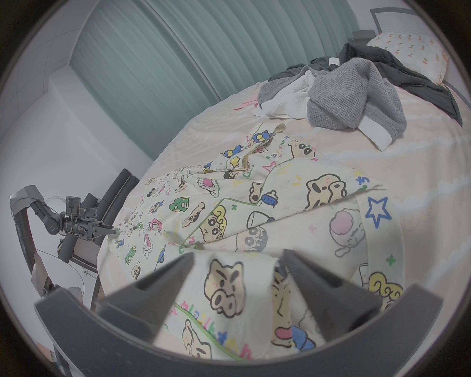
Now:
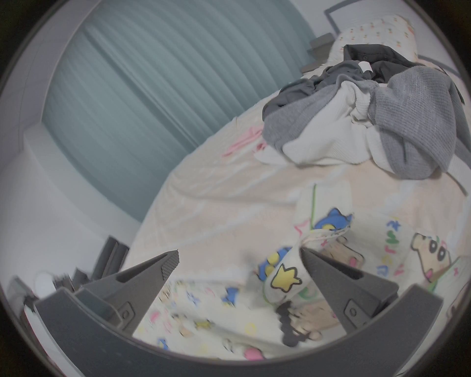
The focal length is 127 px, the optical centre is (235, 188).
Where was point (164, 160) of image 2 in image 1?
[187, 108]
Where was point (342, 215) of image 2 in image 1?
[268, 133]
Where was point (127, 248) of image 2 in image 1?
[138, 180]
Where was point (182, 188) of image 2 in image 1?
[199, 128]
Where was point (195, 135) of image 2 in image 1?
[221, 92]
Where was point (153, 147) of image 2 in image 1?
[180, 94]
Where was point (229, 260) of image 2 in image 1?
[215, 155]
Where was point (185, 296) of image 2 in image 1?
[185, 172]
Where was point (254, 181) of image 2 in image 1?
[244, 124]
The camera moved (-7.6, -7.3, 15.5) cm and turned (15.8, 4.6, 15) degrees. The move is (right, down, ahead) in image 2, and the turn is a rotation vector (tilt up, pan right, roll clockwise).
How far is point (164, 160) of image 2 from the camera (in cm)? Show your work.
Same point in image 1: (187, 108)
Lens distortion: too large to triangulate
Depth ≈ 128.9 cm
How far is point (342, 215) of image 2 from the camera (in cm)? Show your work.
Same point in image 1: (268, 133)
Lens distortion: too large to triangulate
Depth ≈ 9.1 cm
